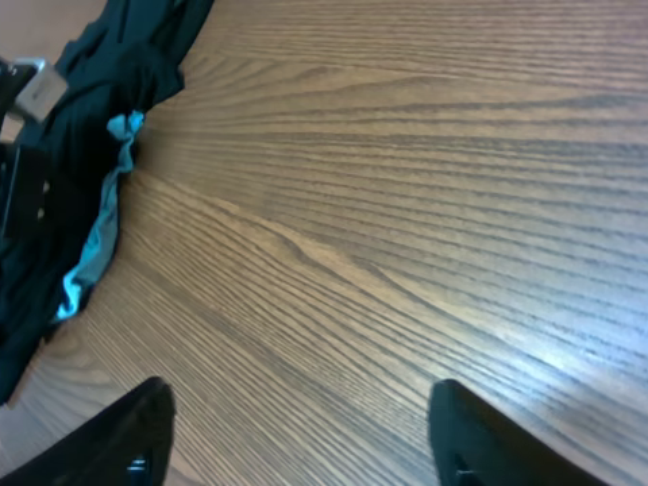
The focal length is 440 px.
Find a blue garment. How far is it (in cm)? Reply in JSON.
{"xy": [83, 277], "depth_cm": 38.4}
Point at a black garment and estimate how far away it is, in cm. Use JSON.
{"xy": [119, 62], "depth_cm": 40.6}
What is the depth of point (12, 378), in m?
0.41
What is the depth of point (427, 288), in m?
0.23
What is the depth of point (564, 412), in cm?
18.1
